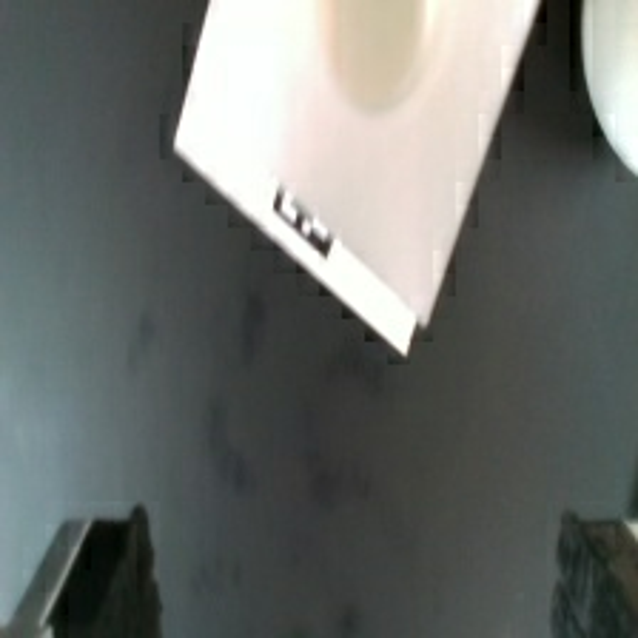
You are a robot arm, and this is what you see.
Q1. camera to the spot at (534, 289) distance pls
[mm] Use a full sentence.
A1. In camera coordinates, the spot at (534, 289) has a depth of 162 mm.

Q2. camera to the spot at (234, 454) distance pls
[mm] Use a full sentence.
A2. In camera coordinates, the spot at (234, 454) has a depth of 168 mm.

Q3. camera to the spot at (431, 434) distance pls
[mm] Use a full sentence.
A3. In camera coordinates, the spot at (431, 434) has a depth of 169 mm.

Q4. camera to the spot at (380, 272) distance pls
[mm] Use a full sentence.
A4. In camera coordinates, the spot at (380, 272) has a depth of 96 mm.

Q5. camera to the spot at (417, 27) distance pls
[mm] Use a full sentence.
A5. In camera coordinates, the spot at (417, 27) has a depth of 91 mm.

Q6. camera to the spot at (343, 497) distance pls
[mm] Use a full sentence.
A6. In camera coordinates, the spot at (343, 497) has a depth of 171 mm.

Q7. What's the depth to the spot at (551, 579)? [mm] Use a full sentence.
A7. The photo places the spot at (551, 579) at a depth of 178 mm.

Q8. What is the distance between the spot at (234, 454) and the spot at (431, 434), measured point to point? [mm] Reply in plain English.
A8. Straight-line distance, the spot at (234, 454) to the spot at (431, 434): 74 mm.

